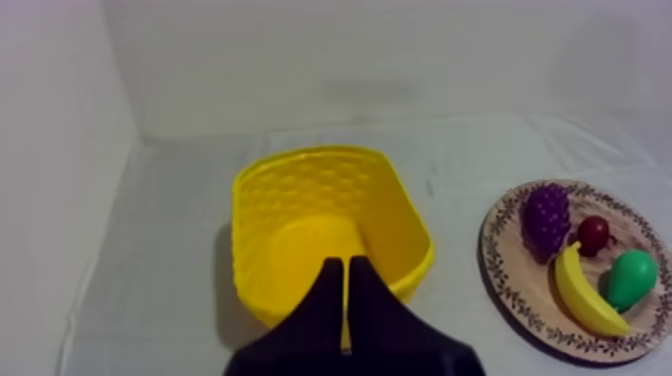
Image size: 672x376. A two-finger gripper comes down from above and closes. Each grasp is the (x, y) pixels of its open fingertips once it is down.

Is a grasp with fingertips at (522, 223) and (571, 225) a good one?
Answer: Yes

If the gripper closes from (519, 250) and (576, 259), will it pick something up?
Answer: No

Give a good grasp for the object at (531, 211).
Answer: [[518, 216], [572, 223]]

